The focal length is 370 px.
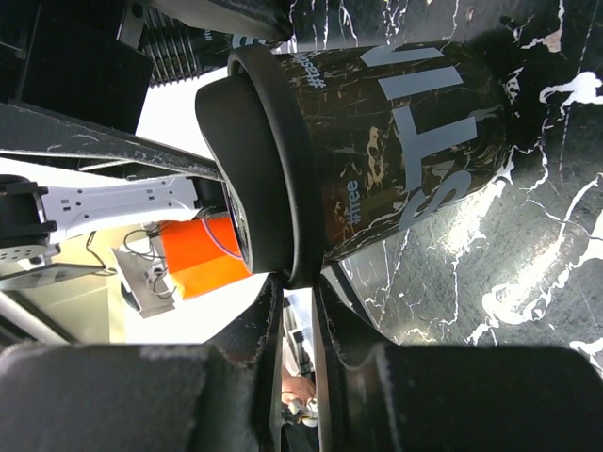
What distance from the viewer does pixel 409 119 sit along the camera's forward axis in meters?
0.119

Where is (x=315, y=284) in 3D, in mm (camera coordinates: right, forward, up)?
(3, 124, -18)

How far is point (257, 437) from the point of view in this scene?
0.066 meters

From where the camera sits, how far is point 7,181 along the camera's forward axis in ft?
1.409

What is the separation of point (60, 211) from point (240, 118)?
1.481 feet

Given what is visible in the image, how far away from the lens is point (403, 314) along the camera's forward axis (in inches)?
11.84

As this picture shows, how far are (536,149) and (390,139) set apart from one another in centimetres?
6.1

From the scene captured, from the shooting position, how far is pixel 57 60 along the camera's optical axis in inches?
5.81

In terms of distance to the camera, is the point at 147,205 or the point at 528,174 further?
the point at 147,205

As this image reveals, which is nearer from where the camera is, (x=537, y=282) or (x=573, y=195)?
(x=573, y=195)

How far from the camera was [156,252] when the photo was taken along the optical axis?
103.3cm

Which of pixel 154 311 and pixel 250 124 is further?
pixel 154 311

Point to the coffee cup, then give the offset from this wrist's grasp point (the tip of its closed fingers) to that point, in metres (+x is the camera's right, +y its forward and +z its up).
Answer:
[415, 152], offset (0.038, -0.028, 0.045)

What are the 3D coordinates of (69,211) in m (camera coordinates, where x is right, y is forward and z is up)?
(-0.298, 0.462, 0.024)

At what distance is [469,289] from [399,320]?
0.392ft

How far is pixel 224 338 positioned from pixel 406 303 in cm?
23.0

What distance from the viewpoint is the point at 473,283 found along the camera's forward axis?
197 millimetres

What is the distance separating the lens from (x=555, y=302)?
0.487 feet
